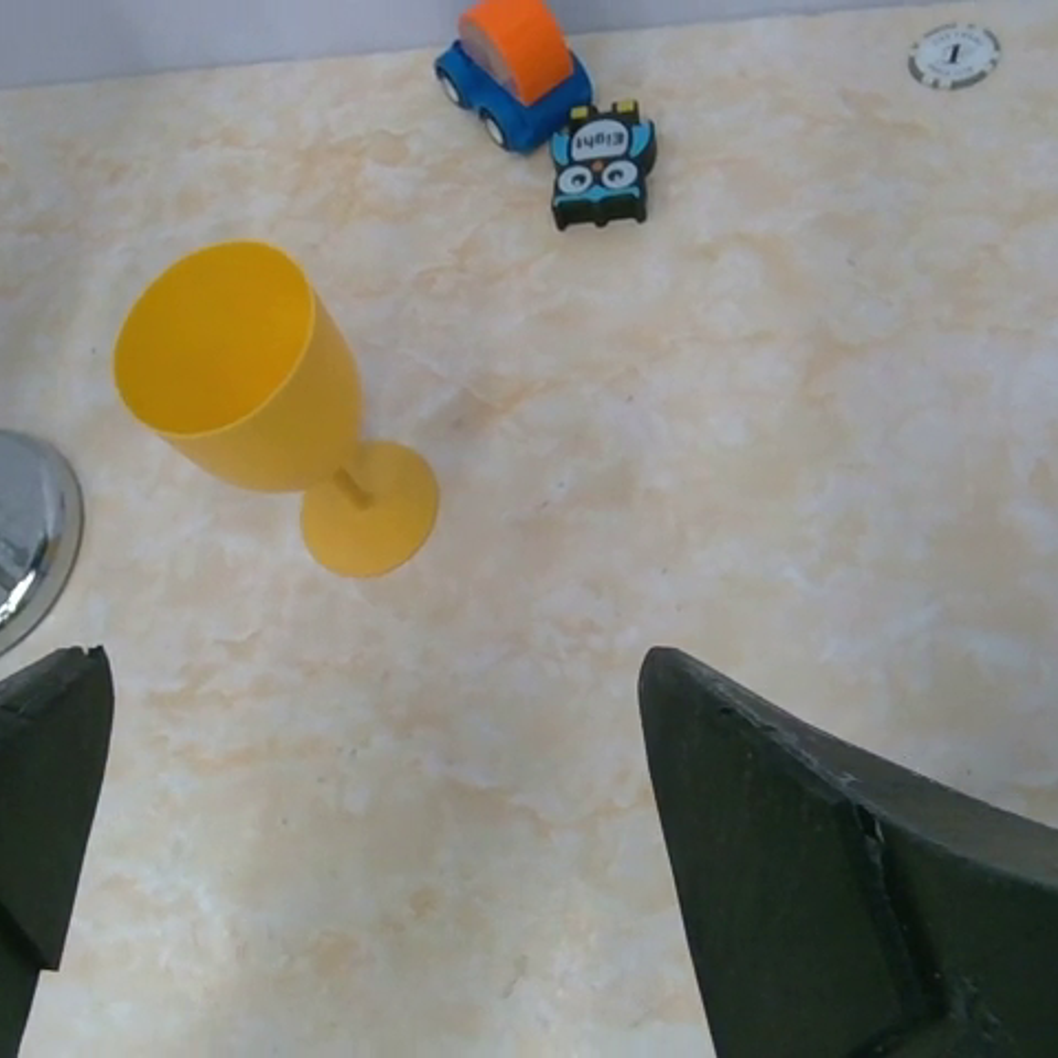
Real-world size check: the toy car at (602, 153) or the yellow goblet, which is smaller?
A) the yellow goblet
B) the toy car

B) the toy car

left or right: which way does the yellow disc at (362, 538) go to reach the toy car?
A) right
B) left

A) right

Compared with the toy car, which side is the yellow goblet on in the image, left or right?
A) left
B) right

A) left

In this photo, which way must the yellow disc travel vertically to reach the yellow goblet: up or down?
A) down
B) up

B) up

